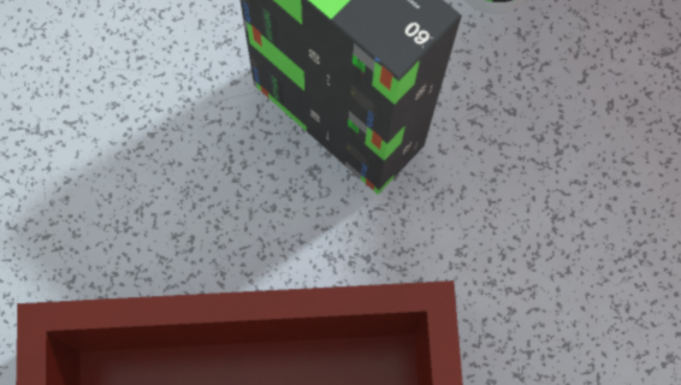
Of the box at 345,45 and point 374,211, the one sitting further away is point 374,211.
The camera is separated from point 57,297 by 573 millimeters.
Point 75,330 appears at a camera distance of 496 millimeters.
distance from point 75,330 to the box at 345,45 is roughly 181 millimeters
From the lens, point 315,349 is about 565 millimeters away.
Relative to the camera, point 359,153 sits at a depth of 555 millimeters.
